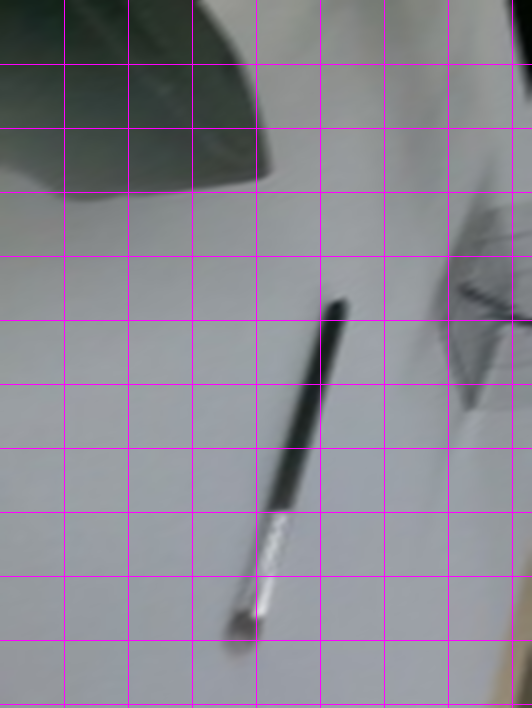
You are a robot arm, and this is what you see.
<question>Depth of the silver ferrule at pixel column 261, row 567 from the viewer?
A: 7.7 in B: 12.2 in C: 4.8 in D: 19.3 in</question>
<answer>B: 12.2 in</answer>
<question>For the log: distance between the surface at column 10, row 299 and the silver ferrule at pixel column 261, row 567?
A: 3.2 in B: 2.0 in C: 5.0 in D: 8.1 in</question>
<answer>C: 5.0 in</answer>
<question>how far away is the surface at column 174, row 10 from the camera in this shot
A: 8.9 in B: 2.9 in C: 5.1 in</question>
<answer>B: 2.9 in</answer>
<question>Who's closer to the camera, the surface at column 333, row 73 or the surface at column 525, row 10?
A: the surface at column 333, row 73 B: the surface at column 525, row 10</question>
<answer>A: the surface at column 333, row 73</answer>
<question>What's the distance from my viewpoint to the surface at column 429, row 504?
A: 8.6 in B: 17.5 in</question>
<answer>B: 17.5 in</answer>
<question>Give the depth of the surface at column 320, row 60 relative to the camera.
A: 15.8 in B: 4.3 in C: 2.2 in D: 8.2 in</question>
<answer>A: 15.8 in</answer>
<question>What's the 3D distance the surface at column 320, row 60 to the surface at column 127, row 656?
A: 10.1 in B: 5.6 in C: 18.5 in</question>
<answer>A: 10.1 in</answer>
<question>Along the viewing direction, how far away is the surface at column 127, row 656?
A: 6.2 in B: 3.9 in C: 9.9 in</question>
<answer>C: 9.9 in</answer>
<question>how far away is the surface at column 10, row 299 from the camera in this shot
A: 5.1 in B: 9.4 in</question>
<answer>B: 9.4 in</answer>
